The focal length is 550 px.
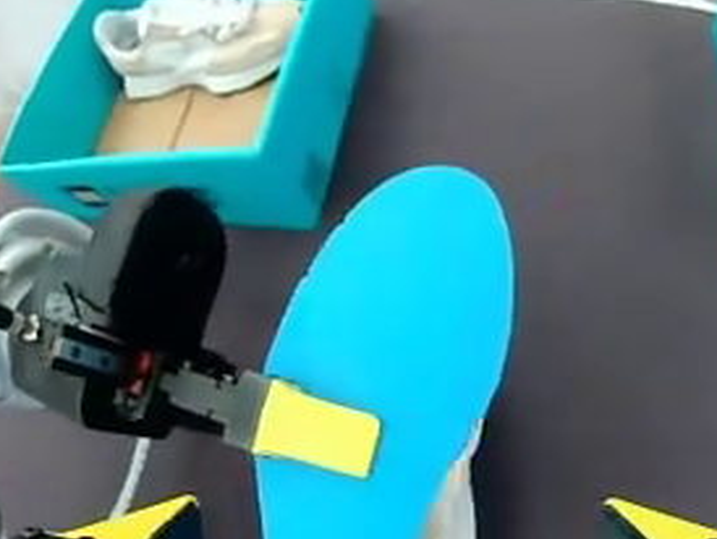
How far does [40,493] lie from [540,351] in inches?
22.73

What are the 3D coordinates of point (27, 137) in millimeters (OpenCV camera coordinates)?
(-401, -165, 568)

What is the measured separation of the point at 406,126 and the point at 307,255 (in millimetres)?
166

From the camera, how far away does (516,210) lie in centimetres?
48.9

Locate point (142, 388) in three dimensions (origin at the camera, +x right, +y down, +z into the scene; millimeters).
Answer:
(-84, 45, 199)

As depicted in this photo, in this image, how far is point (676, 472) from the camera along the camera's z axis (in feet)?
1.221

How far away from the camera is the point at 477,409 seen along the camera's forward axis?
0.589 feet

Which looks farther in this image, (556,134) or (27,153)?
(27,153)

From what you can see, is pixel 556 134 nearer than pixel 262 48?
Yes

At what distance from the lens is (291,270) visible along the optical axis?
20.96 inches

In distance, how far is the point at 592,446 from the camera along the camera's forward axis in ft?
1.316

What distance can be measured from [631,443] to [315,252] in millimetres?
336

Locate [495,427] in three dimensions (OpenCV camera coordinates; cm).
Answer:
(11.2, 13.0, 43.0)

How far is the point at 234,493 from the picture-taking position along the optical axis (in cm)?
47.3

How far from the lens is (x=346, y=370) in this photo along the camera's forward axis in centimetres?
19.7

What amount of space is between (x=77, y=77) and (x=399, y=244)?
2.033 ft

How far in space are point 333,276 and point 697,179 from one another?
0.413 meters

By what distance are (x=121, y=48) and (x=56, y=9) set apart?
2623 mm

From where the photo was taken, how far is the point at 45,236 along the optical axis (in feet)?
0.944

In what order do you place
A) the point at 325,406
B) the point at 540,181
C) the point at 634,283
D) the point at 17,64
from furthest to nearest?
the point at 17,64 > the point at 540,181 > the point at 634,283 > the point at 325,406

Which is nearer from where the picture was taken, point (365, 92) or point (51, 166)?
point (51, 166)

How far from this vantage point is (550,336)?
44.3 cm

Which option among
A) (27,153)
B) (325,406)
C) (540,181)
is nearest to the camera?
(325,406)
